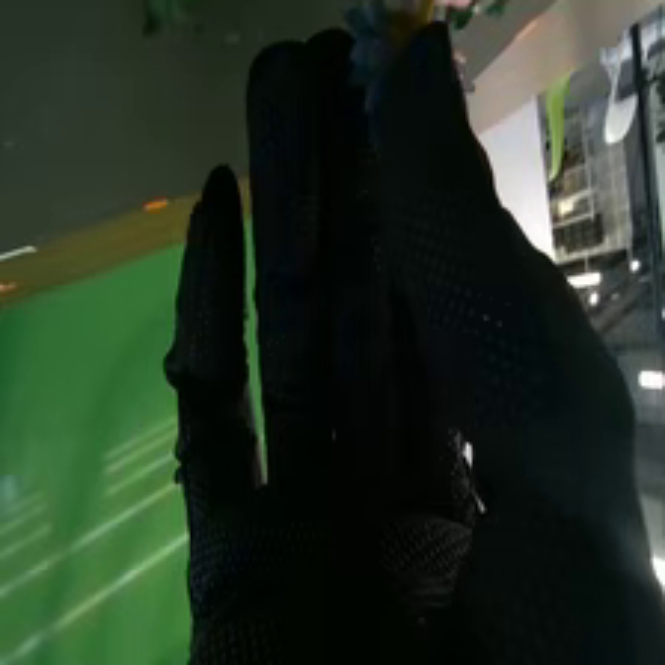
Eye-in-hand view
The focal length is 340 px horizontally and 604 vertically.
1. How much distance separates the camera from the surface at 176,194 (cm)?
27.1cm.
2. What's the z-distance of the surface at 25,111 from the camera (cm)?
13.9cm.
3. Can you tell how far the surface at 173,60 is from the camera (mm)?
147mm.
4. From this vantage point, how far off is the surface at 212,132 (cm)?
21.0cm.
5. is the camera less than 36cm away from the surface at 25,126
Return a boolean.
True
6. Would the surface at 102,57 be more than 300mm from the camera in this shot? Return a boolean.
False
